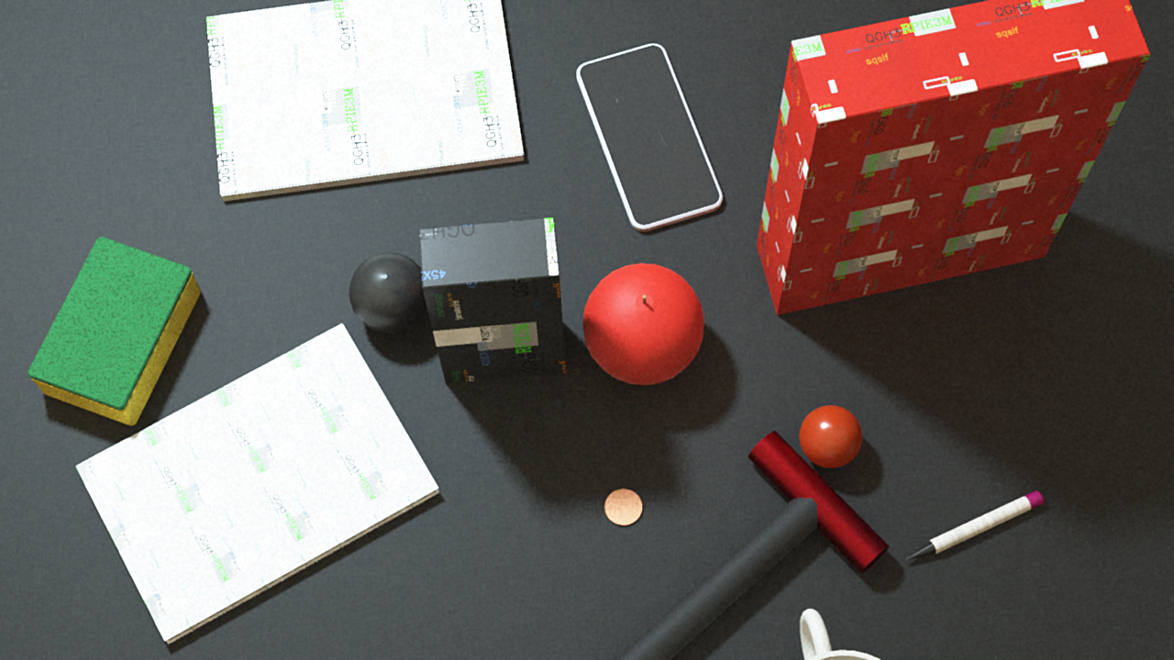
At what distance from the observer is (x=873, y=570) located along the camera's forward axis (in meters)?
1.26

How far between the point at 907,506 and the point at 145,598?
1.708 feet

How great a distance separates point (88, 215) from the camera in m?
1.37

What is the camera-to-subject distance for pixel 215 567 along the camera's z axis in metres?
1.25

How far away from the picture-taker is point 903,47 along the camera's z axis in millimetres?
1081

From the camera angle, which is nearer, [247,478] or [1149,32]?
[247,478]

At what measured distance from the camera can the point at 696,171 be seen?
1.36 metres

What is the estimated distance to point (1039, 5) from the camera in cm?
109.0

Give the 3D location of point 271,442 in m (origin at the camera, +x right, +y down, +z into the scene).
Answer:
(-0.218, 0.078, 1.287)

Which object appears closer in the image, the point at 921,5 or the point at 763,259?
the point at 763,259

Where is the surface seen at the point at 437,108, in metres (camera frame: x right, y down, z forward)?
(-0.111, -0.165, 1.385)

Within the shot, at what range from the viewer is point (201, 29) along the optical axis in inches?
56.10

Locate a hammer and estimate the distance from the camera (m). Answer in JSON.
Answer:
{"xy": [764, 549], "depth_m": 1.238}

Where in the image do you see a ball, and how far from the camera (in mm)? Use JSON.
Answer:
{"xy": [388, 292], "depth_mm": 1281}

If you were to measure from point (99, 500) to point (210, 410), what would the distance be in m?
0.10

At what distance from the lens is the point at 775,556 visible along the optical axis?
1241 mm

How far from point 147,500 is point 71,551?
0.204 ft

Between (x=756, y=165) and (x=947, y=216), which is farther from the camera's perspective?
(x=756, y=165)

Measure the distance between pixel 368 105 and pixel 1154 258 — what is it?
0.59 meters
